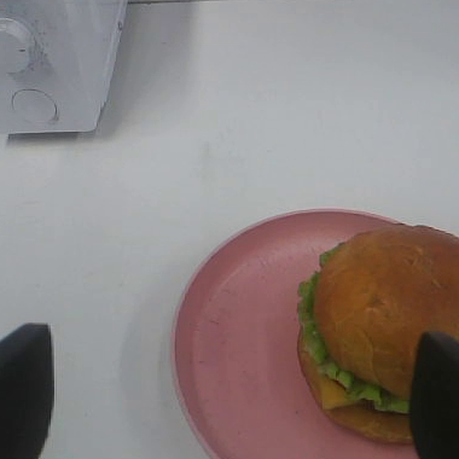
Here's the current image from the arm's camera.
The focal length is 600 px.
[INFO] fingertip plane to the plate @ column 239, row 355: 21.8 centimeters.
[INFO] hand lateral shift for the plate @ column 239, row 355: Right: 0.5 centimeters.
